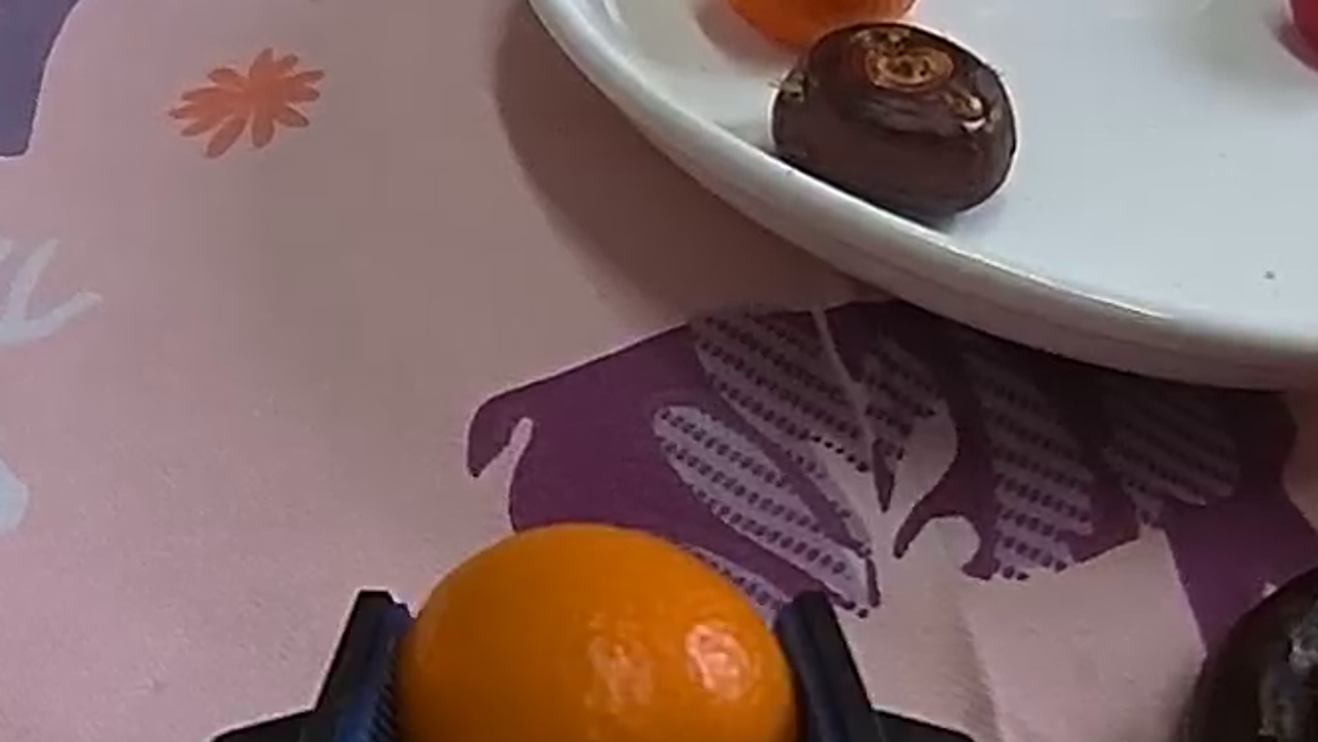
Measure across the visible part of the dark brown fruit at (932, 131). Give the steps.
True size ≈ 4.0 cm
Edge pixels: (793, 67), (1011, 168)
Apparent size = √((1011 - 793)² + (168 - 67)²) = 240 px
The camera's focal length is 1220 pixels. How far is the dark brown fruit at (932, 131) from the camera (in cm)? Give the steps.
Distance from the camera = focal length · true size / apparent size = 1220 · 4.0 / 240 = 20.3 cm
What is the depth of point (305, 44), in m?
0.26
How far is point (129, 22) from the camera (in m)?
0.28
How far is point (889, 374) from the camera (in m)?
0.19
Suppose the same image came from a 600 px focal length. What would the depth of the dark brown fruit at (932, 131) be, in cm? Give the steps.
Distance from the camera = focal length · true size / apparent size = 600 · 4.0 / 240 = 10.0 cm
